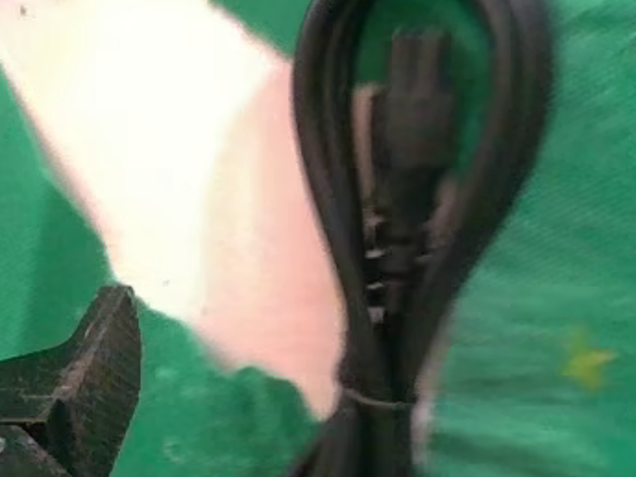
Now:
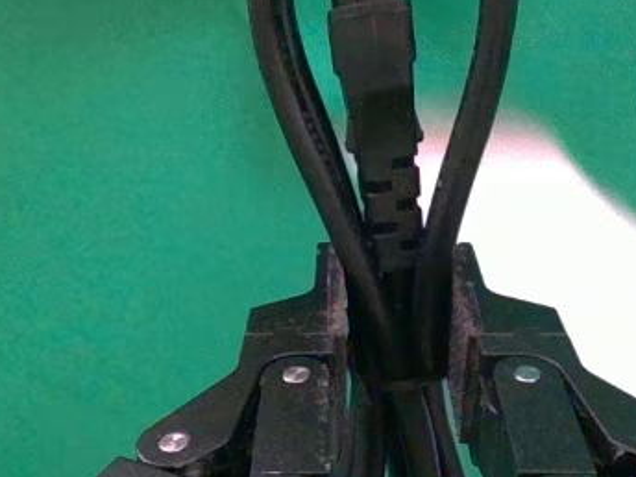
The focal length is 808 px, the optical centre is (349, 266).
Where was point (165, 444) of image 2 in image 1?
on the gripper
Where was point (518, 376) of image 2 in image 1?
on the gripper
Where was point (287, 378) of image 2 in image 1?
on the gripper
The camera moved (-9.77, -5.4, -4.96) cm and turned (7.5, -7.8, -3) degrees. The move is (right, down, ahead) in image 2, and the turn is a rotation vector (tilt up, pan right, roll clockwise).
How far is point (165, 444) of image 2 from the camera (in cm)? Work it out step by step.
In image 1: it moves with the camera, so can't triangulate
Depth by eye ≈ 11.2 cm
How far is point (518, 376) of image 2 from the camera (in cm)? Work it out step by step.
In image 1: it moves with the camera, so can't triangulate
Depth by eye ≈ 12.4 cm
